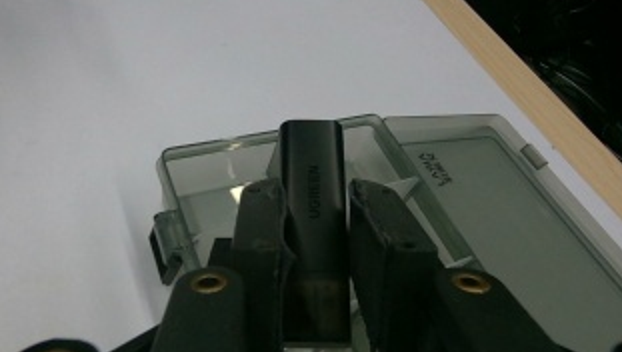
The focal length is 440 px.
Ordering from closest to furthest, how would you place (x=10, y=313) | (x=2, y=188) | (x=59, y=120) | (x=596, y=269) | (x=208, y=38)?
(x=10, y=313) → (x=2, y=188) → (x=59, y=120) → (x=596, y=269) → (x=208, y=38)

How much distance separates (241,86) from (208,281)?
24.8 cm

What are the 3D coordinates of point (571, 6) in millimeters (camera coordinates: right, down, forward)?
(999, -651, 1768)

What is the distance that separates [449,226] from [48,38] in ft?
0.903

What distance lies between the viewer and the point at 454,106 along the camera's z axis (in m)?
0.362

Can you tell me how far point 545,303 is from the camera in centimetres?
26.0

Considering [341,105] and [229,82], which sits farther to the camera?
[341,105]

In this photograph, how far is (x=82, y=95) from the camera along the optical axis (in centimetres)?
25.8

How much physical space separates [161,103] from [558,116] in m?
0.344

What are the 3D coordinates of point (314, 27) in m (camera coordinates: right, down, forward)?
(0.003, -0.126, 0.372)

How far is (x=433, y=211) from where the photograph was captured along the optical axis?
233mm

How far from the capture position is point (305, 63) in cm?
33.9

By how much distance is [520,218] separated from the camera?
294 mm

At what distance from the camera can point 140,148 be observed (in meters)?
0.247

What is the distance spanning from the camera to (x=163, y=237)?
18.9cm

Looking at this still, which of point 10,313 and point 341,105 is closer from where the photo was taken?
point 10,313

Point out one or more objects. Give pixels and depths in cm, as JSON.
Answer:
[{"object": "small adapter", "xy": [312, 220], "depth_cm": 9.3}]

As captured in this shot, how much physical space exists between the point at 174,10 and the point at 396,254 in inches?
12.52
